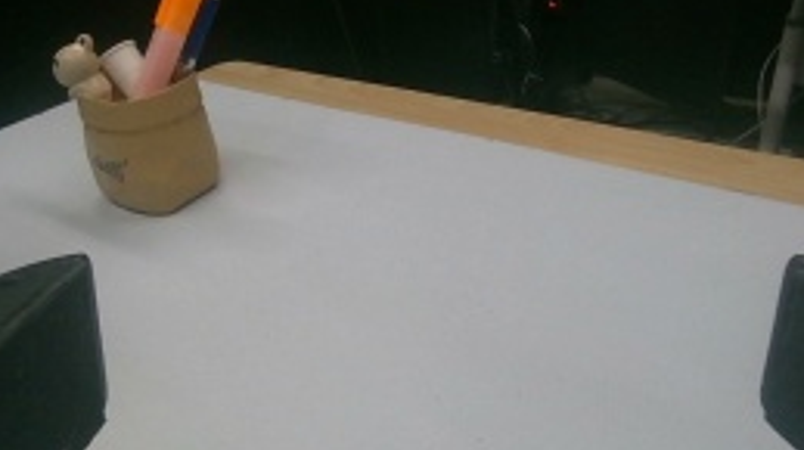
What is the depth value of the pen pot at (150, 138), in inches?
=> 15.8 inches or so.
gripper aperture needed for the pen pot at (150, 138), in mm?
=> Best guess: 76 millimetres.
